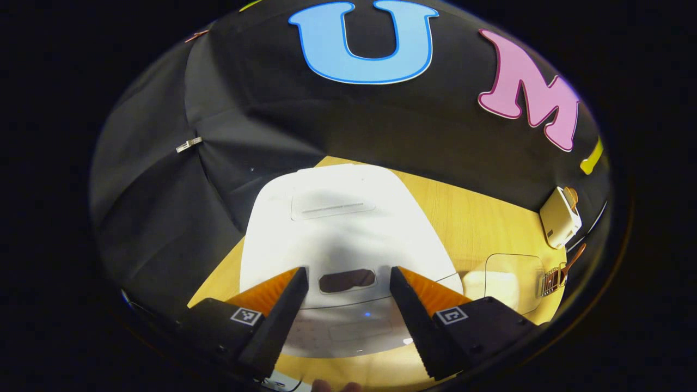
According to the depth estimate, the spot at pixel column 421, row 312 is 0.08 m from the camera.
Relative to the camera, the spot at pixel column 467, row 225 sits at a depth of 0.41 m.
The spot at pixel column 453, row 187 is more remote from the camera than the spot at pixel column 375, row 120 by 0.10 m.
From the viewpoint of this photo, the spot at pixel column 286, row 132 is 0.56 m away.
